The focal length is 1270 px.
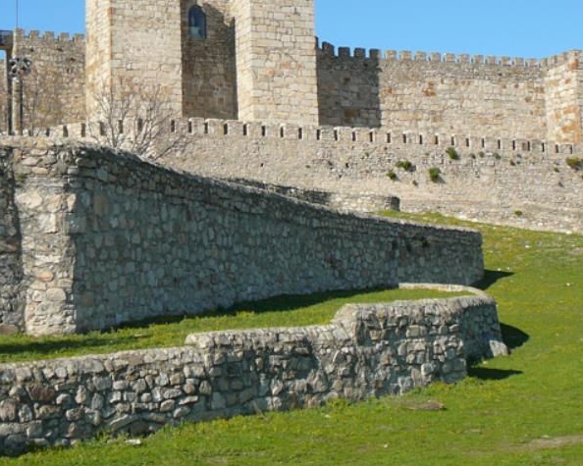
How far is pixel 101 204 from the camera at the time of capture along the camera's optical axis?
1578 cm

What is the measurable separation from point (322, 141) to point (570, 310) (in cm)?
2241

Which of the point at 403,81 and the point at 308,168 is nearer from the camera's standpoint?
the point at 308,168

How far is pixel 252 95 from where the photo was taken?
159ft

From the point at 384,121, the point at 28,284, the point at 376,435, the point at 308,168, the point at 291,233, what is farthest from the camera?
the point at 384,121

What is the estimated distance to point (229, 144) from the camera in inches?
1659

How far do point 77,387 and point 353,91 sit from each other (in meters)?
45.1

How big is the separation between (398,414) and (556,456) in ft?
10.2

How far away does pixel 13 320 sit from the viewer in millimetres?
14872

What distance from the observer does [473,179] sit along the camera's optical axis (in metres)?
46.3

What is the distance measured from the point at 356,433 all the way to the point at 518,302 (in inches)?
479

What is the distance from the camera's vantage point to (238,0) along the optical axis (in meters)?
50.0

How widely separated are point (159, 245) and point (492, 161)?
1246 inches

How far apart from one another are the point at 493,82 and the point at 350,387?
46.0 metres

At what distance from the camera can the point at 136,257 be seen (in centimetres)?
1654

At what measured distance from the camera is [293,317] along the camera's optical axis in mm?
17347

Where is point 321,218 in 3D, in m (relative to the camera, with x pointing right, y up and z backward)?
(0.53, 0.26, -22.56)

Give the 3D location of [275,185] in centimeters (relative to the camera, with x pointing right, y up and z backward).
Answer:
(-43, 126, -3387)

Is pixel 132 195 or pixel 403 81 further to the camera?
pixel 403 81

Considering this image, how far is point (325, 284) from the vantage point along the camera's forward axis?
885 inches

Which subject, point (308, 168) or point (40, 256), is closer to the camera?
point (40, 256)

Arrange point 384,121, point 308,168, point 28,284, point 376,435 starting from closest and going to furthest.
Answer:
1. point 376,435
2. point 28,284
3. point 308,168
4. point 384,121

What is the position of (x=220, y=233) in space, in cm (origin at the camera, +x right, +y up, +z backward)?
(-106, -1, -1901)
